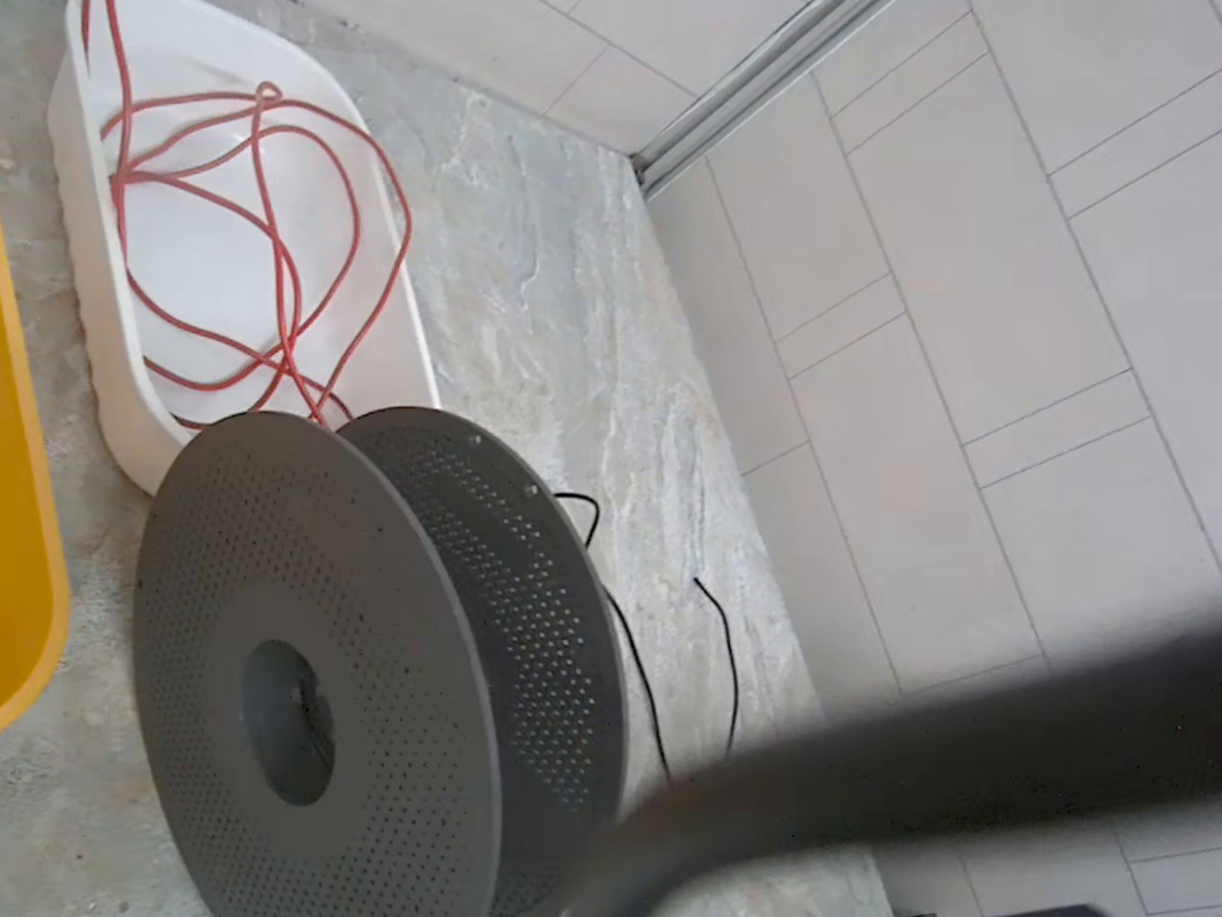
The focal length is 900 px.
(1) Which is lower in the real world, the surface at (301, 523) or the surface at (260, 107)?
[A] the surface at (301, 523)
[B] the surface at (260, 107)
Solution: [B]
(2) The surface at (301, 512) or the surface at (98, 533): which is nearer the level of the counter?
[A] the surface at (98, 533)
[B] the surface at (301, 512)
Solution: [A]
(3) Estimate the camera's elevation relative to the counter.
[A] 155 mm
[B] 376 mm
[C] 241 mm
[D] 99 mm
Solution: [B]
